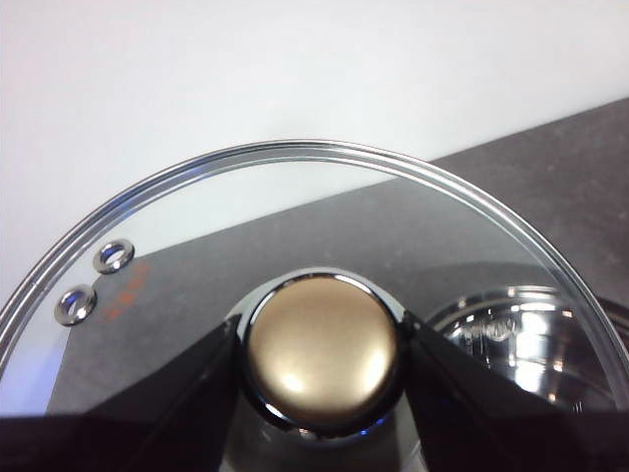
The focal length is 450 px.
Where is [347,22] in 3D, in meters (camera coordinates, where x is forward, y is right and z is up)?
(0.682, 0.049, 0.321)

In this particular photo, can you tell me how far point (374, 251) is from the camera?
0.657 meters

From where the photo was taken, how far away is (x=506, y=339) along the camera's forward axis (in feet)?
1.160

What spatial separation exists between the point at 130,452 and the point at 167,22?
0.671m

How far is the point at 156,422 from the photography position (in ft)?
0.252

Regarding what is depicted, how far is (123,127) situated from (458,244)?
1.714ft

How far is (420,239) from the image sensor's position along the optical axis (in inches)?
25.12

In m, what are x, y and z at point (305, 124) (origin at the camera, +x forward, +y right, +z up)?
(0.772, -0.015, 0.191)

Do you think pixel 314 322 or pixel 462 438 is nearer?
pixel 462 438

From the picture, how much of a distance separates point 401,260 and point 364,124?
0.286 m

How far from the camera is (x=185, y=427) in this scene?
8.7 centimetres

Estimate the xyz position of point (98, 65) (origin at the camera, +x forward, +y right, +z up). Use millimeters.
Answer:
(643, -303, 239)

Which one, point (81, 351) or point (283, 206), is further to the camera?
point (283, 206)

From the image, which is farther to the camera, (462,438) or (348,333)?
(348,333)

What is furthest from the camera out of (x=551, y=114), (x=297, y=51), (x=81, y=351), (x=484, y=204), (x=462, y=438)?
(x=551, y=114)

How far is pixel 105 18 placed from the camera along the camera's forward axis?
607 millimetres

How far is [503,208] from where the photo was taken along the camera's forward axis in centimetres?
19.5

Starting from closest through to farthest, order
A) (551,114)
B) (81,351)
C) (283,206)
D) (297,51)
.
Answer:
(81,351)
(297,51)
(283,206)
(551,114)

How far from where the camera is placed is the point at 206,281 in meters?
0.705

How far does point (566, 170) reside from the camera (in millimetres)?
740

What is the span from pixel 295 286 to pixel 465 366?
0.045 m

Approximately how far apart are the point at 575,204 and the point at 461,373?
27.19 inches
